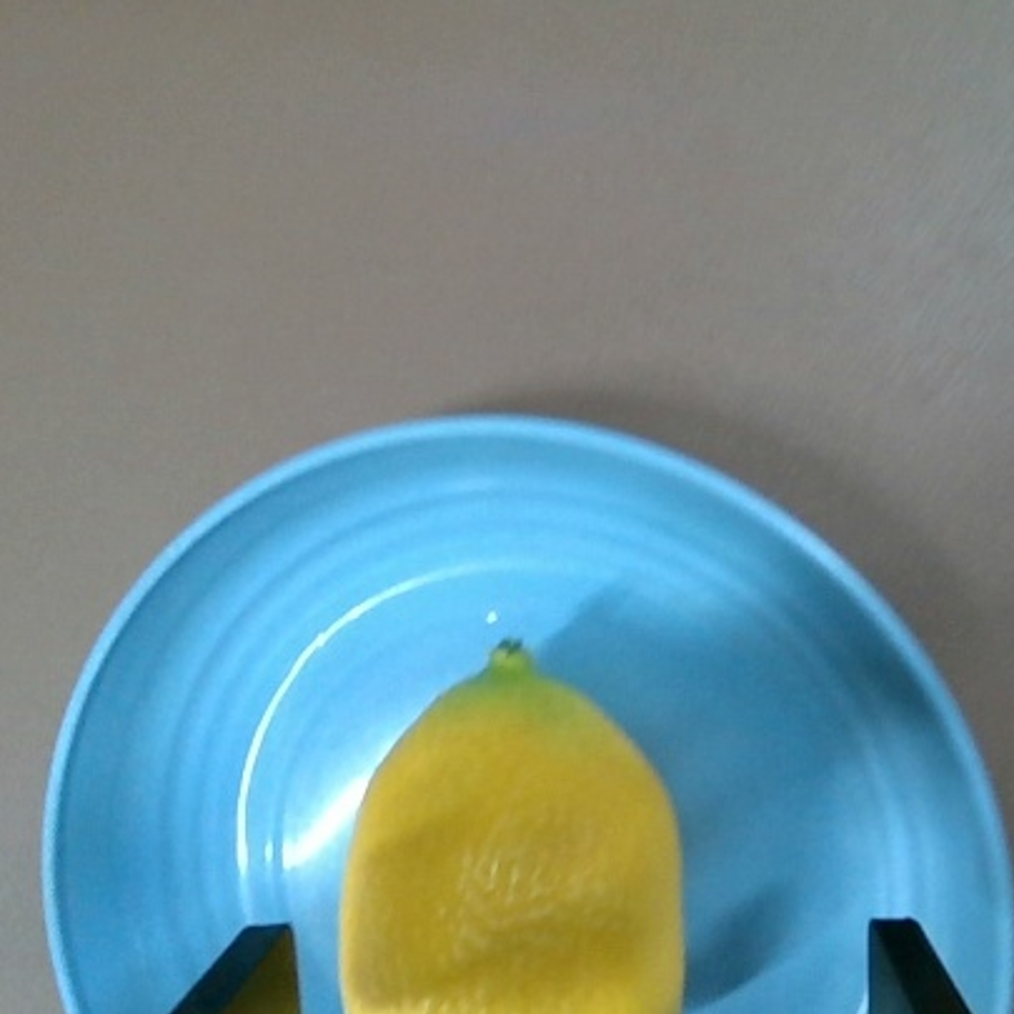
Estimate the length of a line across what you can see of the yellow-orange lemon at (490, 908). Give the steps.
True size ≈ 5.6 cm
Endpoints: (339, 908), (682, 908)
Size in the image = 682 - 339 = 343 px
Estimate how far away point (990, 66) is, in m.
0.179
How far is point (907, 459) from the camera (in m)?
0.189
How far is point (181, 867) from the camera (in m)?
0.208
